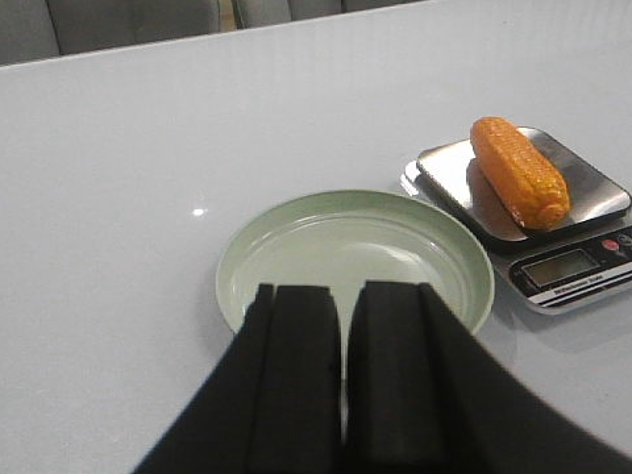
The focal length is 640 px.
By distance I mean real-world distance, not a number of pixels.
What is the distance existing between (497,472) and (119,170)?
2.007 ft

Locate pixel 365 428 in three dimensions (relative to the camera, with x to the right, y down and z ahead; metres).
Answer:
(0.006, 0.024, 0.084)

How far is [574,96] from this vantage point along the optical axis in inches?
28.68

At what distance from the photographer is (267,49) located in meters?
0.862

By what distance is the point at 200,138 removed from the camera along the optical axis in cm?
67.8

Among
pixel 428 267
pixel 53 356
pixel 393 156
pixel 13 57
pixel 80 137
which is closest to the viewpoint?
pixel 53 356

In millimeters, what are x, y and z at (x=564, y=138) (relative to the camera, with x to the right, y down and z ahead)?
(258, -102, 656)

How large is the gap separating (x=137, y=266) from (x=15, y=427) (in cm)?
14.9

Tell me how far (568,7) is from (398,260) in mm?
675

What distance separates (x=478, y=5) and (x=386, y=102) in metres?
0.364

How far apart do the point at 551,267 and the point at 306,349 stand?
1.351 ft

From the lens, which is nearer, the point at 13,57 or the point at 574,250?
the point at 574,250

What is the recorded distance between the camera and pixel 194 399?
3.28 inches

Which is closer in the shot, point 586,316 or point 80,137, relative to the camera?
point 586,316

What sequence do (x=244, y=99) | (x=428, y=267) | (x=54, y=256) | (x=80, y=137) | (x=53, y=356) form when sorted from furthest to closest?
(x=244, y=99) → (x=80, y=137) → (x=54, y=256) → (x=428, y=267) → (x=53, y=356)

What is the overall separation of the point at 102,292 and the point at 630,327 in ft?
1.261

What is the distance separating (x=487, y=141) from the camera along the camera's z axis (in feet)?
1.710

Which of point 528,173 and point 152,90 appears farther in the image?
point 152,90

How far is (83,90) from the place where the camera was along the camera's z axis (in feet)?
2.541

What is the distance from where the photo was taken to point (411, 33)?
35.27 inches

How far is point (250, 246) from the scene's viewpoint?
0.509 meters

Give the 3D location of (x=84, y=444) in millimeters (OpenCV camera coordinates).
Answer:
(-135, 121, 402)

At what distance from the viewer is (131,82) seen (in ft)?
2.595
